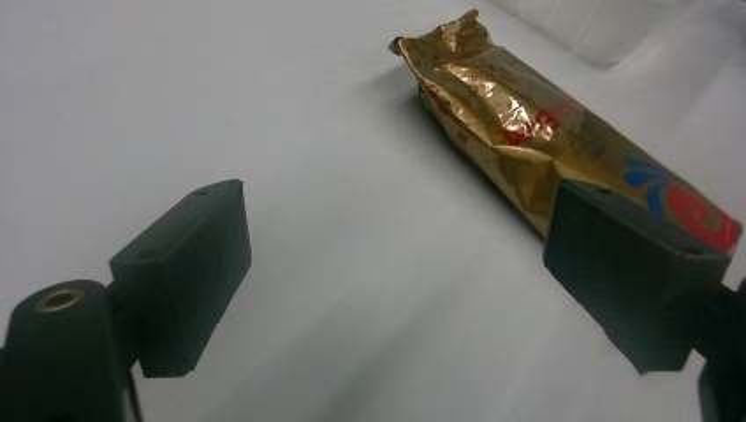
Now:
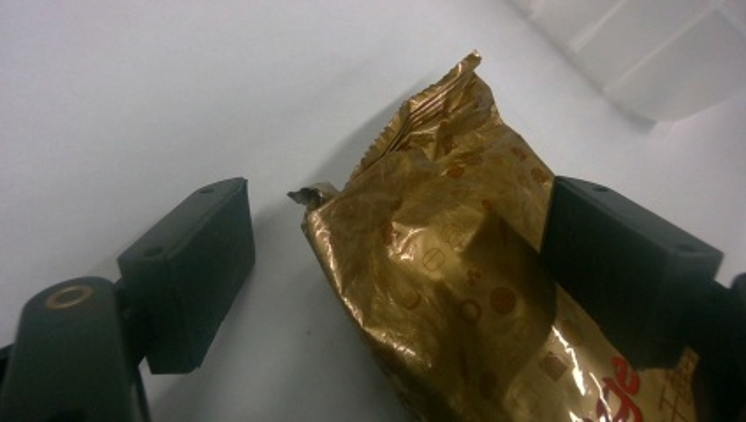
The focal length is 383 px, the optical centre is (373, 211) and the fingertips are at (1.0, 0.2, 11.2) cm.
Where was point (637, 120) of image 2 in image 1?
[598, 64]
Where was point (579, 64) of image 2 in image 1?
[551, 35]
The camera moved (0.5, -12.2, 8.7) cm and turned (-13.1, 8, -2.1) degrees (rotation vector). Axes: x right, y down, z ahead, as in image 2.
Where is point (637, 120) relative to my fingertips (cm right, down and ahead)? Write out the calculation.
Same point in image 1: (598, 64)
Lens distortion: small
Without the rotation = (598, 64) rotated by (13.1, -8, 2.1) degrees = (559, -24)
Shift in y = -24 - 120 = -144 px
Pixels from centre = -24 - 211 = -235 px
Depth = (focal length · move down - pixels from centre · move ahead) / shift = (383 · (-12.2) - (-235) · 8.7) / (-144) = (-4672.6 - (-2044.5)) / (-144) = -2628.1 / (-144) = 18.3 cm
Right of the camera ≈ 12.8 cm
Down from the camera ≈ -4.4 cm
Offset = (right, down, depth) - fingertips = (12.8, -4.4, 18.3) - (1.0, 0.2, 11.2) = (11.8, -4.6, 7.1) cm
Would closing now pinch that exact spot? no
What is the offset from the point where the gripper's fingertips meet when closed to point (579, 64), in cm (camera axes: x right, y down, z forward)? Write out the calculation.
Same point in image 1: (551, 35)
Lens distortion: small
Without the rotation = (551, 35) rotated by (13.1, -8, 2.1) degrees = (518, -64)
Shift in y = -64 - 64 = -128 px
Pixels from centre = -64 - 211 = -275 px
Depth = (focal length · move down - pixels from centre · move ahead) / shift = (383 · (-12.2) - (-275) · 8.7) / (-128) = (-4672.6 - (-2392.5)) / (-128) = -2280.1 / (-128) = 17.8 cm
Right of the camera = (x - centre x) · depth / focal length = (579 - 373) · 17.8 / 383 = 9.6 cm
Down from the camera = (y - centre y) · depth / focal length = (64 - 211) · 17.8 / 383 = -6.8 cm
Offset = (right, down, depth) - fingertips = (9.6, -6.8, 17.8) - (1.0, 0.2, 11.2) = (8.6, -7.0, 6.6) cm
Would closing now pinch that exact spot? no
